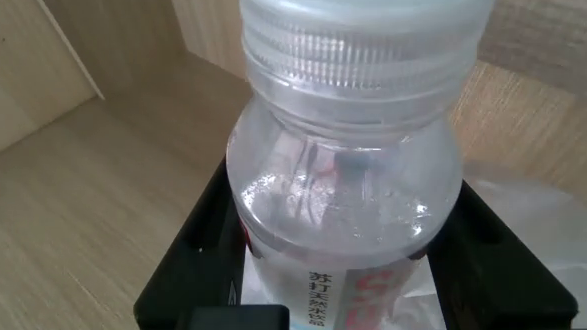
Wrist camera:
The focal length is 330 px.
The scene depth at the spot at pixel x=10, y=286 is 288 mm.
The scene depth at the spot at pixel x=162, y=174 is 360 mm.
The scene depth at the spot at pixel x=164, y=104 is 431 mm.
